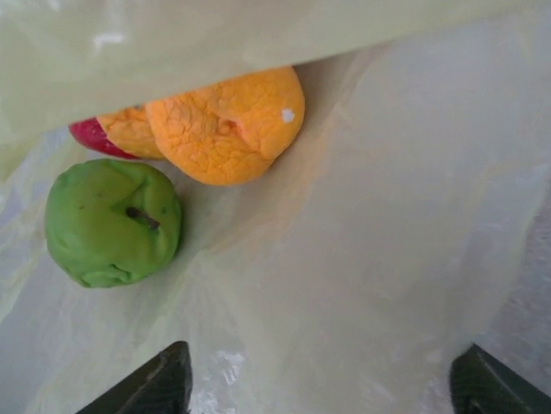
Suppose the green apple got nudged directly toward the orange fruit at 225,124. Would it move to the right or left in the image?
right
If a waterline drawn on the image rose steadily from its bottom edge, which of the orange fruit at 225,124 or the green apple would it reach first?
the green apple
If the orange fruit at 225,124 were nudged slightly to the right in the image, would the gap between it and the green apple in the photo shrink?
no
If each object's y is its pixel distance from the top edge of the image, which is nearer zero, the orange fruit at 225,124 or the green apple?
the orange fruit
